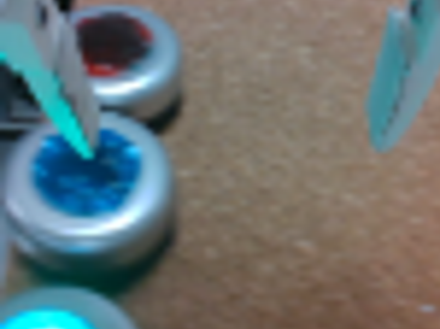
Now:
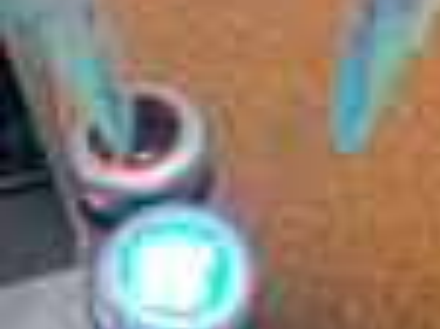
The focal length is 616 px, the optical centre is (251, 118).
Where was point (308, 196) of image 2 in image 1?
[262, 157]
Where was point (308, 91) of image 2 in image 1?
[305, 63]
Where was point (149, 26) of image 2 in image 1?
out of view
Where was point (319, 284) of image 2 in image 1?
[237, 237]
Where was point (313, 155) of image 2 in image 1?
[284, 122]
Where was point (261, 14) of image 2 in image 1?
out of view
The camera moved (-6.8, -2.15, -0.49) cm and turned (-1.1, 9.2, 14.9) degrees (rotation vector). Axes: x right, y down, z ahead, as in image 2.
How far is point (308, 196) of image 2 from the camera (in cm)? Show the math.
In image 1: (262, 157)
Lens distortion: small
Without the rotation = (262, 157) rotated by (1.1, -9.2, -14.9) degrees = (172, 154)
Disparity in x = 172 - 308 = -136 px
Pixels from centre = 172 - 251 = -79 px
Depth = (focal length * move right - pixels from centre * move ahead) / disparity = (616 * (-6.8) - (-79) * (-0.49)) / (-136) = (-4188.8 - 38.71) / (-136) = -4227.51 / (-136) = 31.1 cm
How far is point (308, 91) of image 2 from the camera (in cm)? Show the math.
In image 1: (305, 63)
Lens distortion: small
Without the rotation = (305, 63) rotated by (1.1, -9.2, -14.9) degrees = (189, 52)
Disparity in x = 189 - 308 = -119 px
Pixels from centre = 189 - 251 = -62 px
Depth = (focal length * move right - pixels from centre * move ahead) / disparity = (616 * (-6.8) - (-62) * (-0.49)) / (-119) = (-4188.8 - 30.38) / (-119) = -4219.18 / (-119) = 35.5 cm
